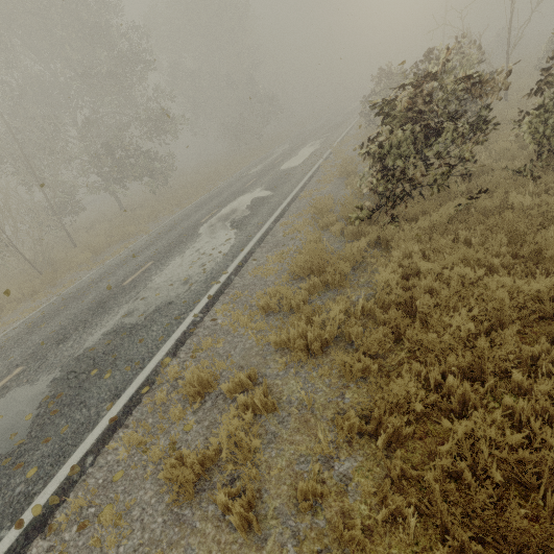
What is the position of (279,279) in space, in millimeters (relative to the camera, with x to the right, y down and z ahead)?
(25, 70, 7628)

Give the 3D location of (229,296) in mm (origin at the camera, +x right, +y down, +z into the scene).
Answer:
(-1091, 462, 7391)

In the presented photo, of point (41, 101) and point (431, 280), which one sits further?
point (41, 101)

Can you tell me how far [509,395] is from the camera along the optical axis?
374 centimetres

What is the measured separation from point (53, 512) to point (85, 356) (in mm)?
3375

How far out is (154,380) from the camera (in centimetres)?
549

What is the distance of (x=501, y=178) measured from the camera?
26.2 ft

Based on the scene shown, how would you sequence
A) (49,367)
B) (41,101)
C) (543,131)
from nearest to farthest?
(49,367) → (543,131) → (41,101)

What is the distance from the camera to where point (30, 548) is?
3423 mm

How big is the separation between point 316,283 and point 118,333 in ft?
14.6

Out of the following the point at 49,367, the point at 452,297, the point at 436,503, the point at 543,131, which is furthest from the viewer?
the point at 543,131

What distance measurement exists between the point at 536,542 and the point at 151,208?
23.8 m

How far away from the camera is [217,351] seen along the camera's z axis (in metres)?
5.82

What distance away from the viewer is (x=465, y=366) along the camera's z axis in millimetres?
3943

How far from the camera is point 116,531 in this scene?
3371mm

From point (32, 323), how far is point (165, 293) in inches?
184

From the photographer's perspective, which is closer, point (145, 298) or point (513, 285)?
point (513, 285)

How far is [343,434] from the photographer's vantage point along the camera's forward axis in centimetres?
360

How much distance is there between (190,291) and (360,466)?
227 inches

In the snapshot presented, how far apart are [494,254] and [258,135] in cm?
3440

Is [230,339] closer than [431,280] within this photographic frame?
No

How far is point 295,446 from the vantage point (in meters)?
3.71

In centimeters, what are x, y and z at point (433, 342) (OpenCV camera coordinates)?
(187, 81, 407)
